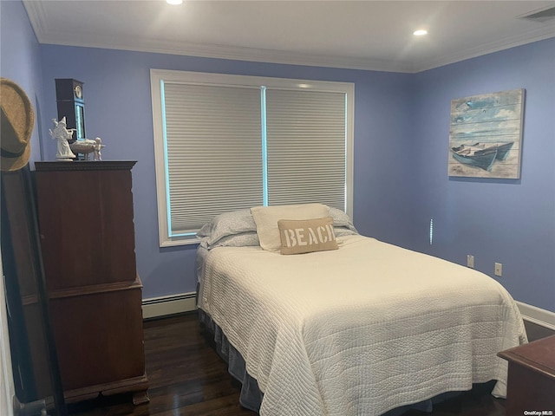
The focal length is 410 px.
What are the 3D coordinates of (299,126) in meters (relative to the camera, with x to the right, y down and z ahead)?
(0.22, -0.80, 4.00)

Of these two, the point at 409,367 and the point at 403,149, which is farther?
the point at 403,149

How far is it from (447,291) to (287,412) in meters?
1.06

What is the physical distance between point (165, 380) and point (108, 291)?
77cm

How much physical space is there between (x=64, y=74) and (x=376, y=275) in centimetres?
276

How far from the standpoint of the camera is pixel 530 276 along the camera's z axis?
340 centimetres

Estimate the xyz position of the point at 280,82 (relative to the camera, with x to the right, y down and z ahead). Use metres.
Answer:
(0.03, -1.19, 3.85)

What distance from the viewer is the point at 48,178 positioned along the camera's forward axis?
2.08 metres

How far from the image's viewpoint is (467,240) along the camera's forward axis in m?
3.94

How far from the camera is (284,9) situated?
2.63 metres

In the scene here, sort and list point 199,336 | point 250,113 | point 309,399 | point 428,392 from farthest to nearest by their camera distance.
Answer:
1. point 250,113
2. point 199,336
3. point 428,392
4. point 309,399

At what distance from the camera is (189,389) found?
2.49 meters

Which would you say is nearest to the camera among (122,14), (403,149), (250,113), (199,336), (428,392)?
(428,392)

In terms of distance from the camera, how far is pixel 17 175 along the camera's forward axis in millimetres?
1606

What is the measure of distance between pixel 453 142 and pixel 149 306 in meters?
3.24

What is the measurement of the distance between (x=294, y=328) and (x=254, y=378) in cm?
46

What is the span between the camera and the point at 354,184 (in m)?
4.32

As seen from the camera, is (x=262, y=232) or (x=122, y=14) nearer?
(x=122, y=14)

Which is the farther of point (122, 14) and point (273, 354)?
point (122, 14)

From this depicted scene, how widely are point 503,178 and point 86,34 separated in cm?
360

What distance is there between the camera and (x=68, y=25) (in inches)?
114

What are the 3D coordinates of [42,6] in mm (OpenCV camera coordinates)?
(-1454, -1250, 2518)

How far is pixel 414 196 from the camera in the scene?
4578 millimetres
